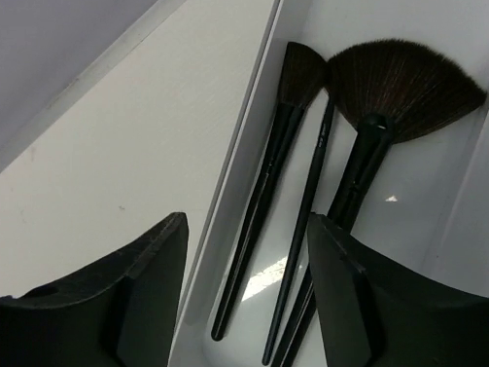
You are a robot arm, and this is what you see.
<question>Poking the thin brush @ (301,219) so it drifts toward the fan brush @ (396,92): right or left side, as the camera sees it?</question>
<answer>left</answer>
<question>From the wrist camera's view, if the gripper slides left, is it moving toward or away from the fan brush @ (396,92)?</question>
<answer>away from</answer>
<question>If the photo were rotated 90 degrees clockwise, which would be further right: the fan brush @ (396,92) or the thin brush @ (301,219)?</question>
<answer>the fan brush</answer>
